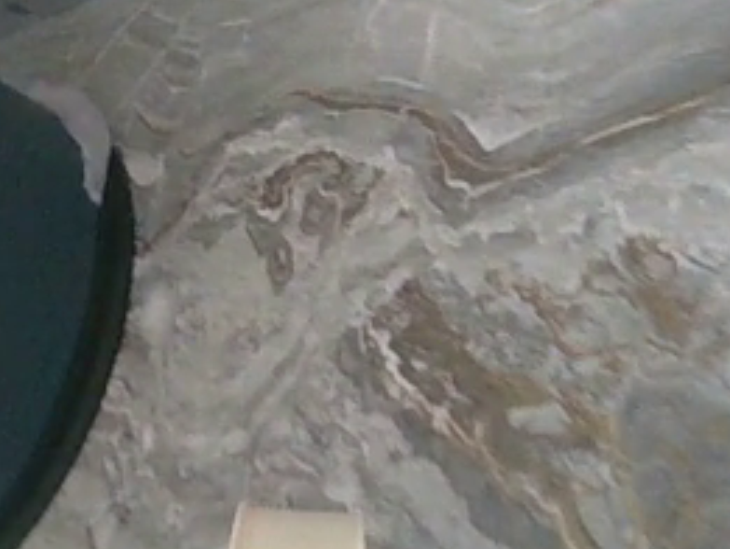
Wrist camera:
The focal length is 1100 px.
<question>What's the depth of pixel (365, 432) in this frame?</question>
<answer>304 millimetres</answer>
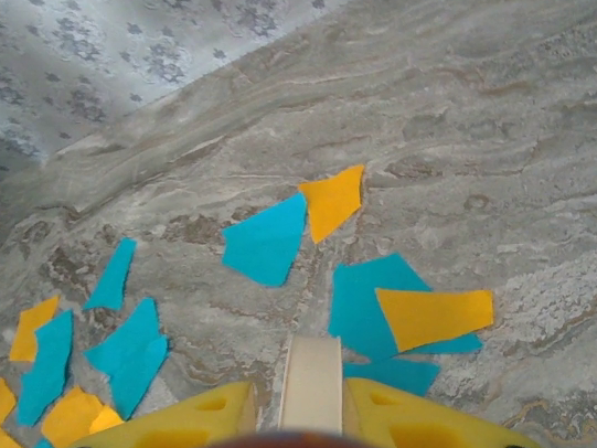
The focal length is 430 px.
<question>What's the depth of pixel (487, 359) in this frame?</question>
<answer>223 millimetres</answer>
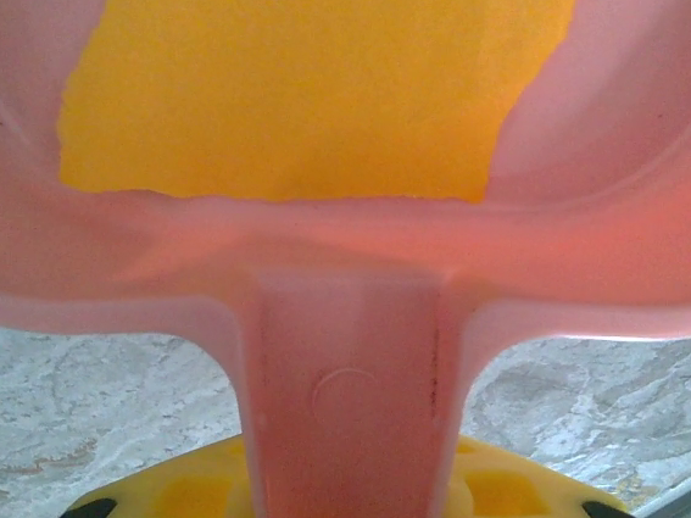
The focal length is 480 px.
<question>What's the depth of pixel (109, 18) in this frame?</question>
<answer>77 millimetres</answer>
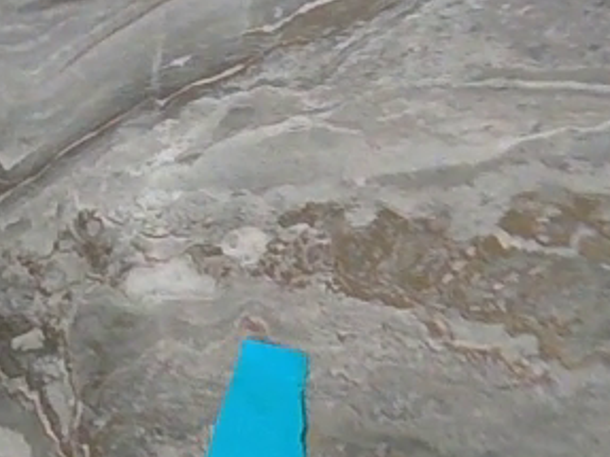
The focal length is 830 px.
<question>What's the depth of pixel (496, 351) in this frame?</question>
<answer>200 millimetres</answer>
